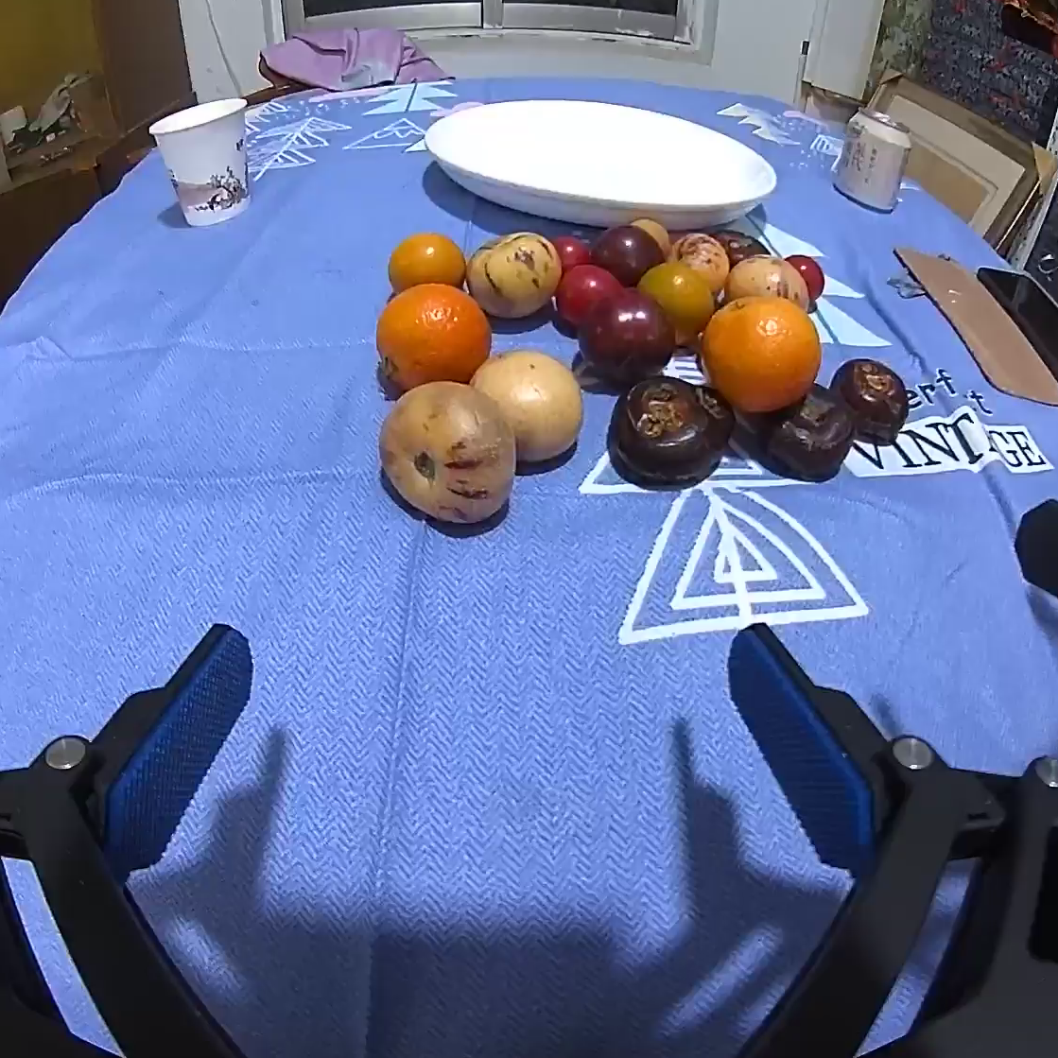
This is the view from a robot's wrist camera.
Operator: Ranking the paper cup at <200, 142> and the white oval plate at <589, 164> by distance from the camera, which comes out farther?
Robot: the white oval plate
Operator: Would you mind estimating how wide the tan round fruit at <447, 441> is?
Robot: 4.4 cm
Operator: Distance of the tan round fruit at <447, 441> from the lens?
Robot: 17.2 cm
